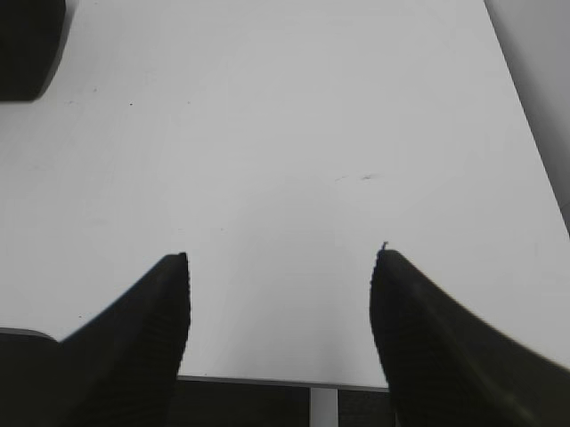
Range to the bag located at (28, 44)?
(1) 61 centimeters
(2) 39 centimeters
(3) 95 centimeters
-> (2) 39 centimeters
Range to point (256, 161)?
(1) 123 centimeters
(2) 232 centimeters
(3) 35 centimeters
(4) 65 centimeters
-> (3) 35 centimeters
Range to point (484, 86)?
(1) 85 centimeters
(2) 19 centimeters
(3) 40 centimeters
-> (3) 40 centimeters
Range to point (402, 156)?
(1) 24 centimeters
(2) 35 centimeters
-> (2) 35 centimeters
